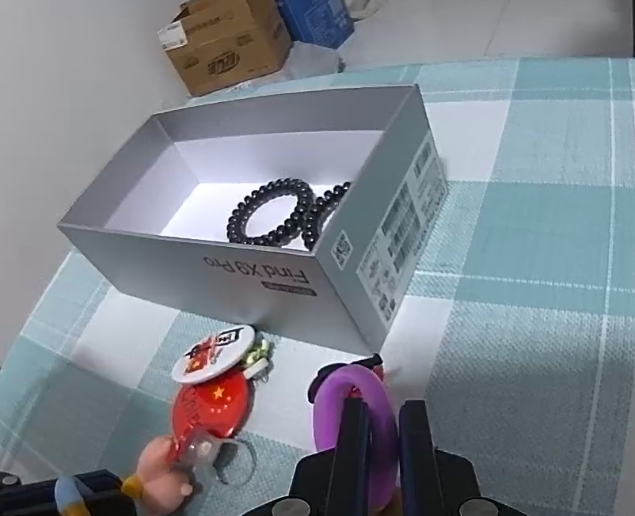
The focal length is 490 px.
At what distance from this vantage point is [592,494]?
0.119 metres

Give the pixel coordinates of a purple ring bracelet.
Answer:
(382, 437)

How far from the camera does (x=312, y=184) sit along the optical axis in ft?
0.894

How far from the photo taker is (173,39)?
1082 mm

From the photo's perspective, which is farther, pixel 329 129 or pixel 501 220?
pixel 329 129

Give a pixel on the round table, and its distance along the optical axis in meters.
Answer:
(611, 255), 0.171 meters

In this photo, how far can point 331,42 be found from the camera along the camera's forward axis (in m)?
1.353

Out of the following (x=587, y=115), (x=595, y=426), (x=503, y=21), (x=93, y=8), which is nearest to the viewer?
(x=595, y=426)

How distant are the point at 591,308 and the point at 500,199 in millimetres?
73

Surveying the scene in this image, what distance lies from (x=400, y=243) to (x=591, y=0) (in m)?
1.423

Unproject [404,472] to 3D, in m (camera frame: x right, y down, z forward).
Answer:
(0.016, 0.042, 0.087)

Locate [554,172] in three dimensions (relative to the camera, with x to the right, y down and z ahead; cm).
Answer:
(11.3, -4.3, 21.3)

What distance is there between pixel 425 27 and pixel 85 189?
1301 mm

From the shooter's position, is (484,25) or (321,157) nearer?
(321,157)

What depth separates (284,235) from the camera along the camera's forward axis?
0.248 m

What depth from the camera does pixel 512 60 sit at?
291mm

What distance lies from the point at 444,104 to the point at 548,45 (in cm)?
99.3

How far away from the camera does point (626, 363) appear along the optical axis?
0.141 meters

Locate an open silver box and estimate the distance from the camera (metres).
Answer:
(294, 286), 0.167 metres

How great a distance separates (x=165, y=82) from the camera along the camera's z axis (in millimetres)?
1208
